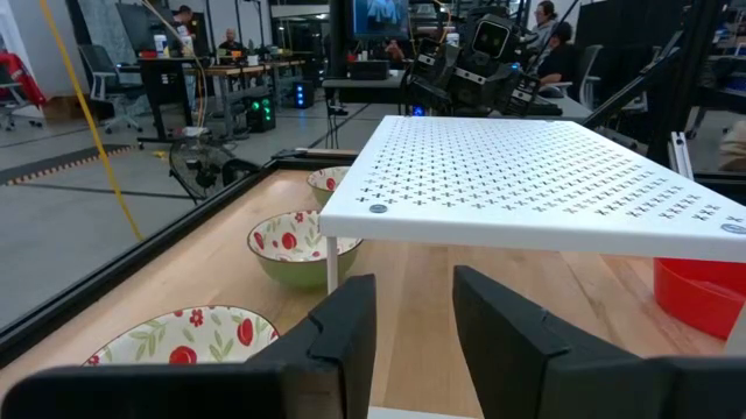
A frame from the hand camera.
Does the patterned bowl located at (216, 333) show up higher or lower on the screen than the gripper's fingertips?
Lower.
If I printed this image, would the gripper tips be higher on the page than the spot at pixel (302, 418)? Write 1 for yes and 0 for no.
1.
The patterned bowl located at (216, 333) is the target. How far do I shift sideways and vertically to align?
13.0cm to the left, 12.4cm down.
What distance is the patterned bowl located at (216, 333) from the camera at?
28.0cm.
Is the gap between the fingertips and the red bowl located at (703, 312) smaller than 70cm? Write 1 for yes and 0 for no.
1
